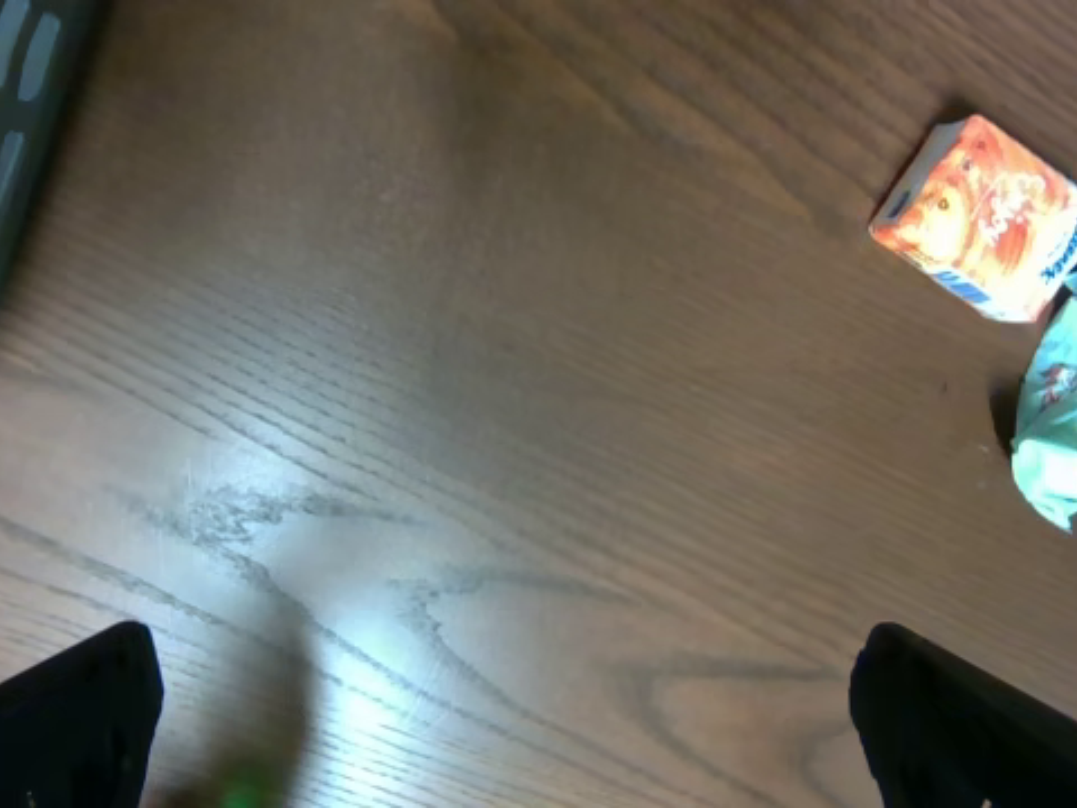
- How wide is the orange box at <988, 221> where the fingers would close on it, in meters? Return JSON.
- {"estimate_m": 0.074}
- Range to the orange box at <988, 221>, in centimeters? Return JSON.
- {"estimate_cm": 27.9}
